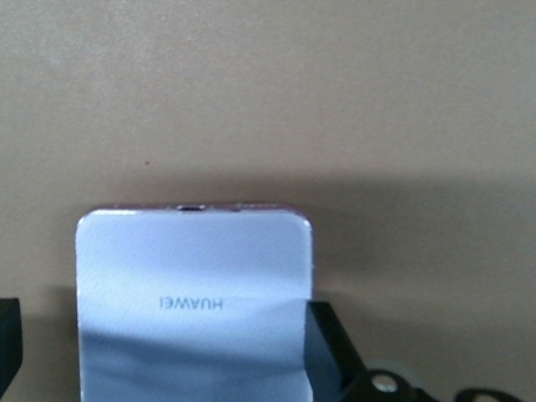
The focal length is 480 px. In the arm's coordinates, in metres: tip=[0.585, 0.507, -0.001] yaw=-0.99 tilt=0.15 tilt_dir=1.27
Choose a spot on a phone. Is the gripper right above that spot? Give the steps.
Phone: pixel (196, 317)
Going straight down, the gripper lands at: (168, 313)
Offset right in the image ≈ 0.011 m
Offset up in the image ≈ 0.004 m
Image right, in the arm's axes = (cos(yaw), sin(yaw)) = (cos(-0.99), sin(-0.99)) = (0.549, -0.836)
Image up, in the arm's axes = (-sin(yaw), cos(yaw)) = (0.836, 0.549)
Move = offset right · image right + offset up · image up = 0.011 · (0.549, -0.836) + 0.004 · (0.836, 0.549) = (0.009, -0.007) m
Target = tip + move = (0.585, 0.507) + (0.009, -0.007) = (0.594, 0.500) m
Length of the move = √(0.009² + (-0.007)²) = 0.011 m
Lined up (within 0.02 m)? 0.011 < 0.02, so yes
